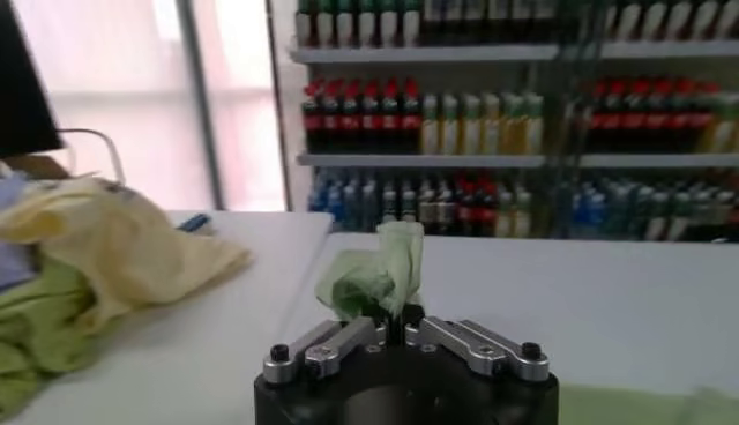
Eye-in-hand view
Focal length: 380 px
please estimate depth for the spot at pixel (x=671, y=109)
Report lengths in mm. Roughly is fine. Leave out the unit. 1255
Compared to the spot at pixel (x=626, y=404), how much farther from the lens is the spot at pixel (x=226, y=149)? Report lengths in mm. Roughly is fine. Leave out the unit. 1654
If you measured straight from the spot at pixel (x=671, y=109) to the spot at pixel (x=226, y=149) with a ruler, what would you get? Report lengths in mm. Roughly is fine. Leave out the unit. 1914
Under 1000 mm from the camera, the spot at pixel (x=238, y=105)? no
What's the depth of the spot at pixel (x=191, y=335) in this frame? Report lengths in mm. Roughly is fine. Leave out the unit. 422
